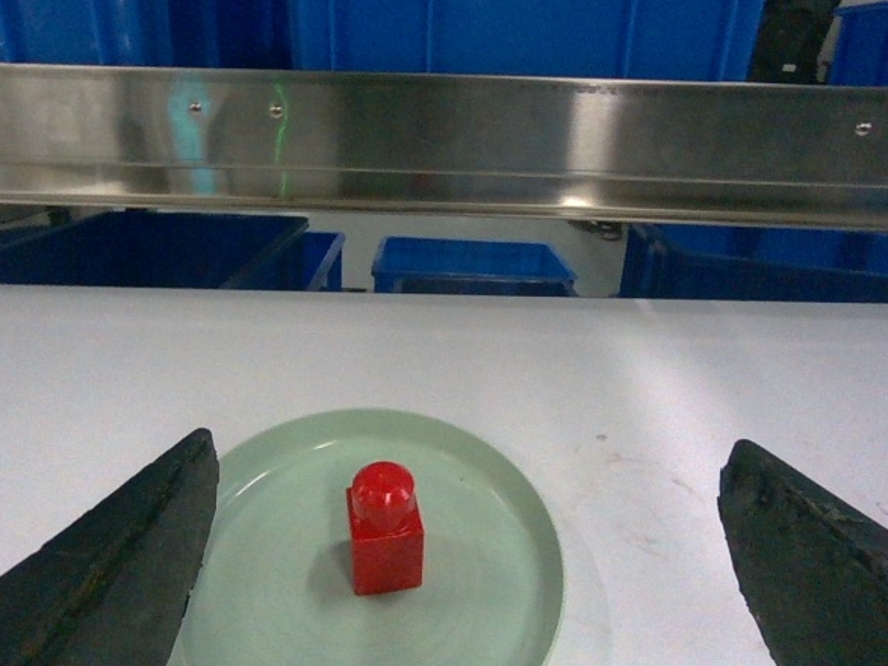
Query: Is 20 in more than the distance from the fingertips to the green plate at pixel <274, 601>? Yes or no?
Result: yes
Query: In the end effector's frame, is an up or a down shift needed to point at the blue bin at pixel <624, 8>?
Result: up
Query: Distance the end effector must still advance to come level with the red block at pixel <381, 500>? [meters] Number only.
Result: 0.098
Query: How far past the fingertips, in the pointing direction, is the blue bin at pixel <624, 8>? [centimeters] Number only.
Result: 37.2
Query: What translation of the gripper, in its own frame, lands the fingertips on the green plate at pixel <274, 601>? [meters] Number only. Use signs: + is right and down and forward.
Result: -0.069, 0.169, 0.087
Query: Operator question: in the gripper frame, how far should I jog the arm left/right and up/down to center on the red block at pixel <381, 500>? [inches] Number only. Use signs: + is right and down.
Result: -0.9, 4.6
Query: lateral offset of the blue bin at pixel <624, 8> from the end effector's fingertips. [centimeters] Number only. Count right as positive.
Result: 12.7
